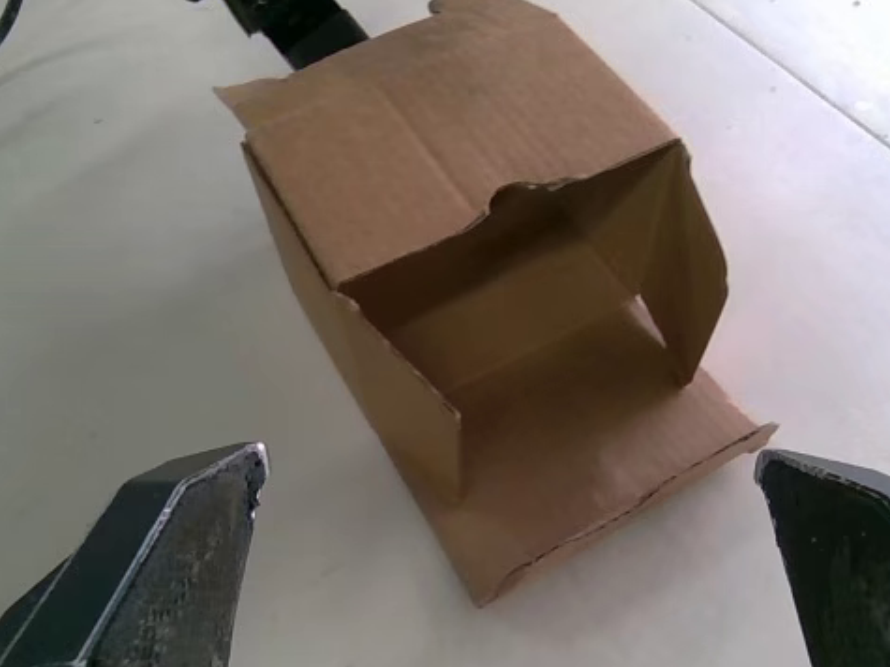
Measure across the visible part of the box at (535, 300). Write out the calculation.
Actual span ≈ 16.0 cm
Edge pixels: (384, 36), (651, 503)
Span in the image = sqrt((651 - 384)^2 + (503 - 36)^2) = 538 px
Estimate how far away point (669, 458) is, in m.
0.219
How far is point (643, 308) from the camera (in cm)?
24.6
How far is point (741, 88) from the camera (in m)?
0.304
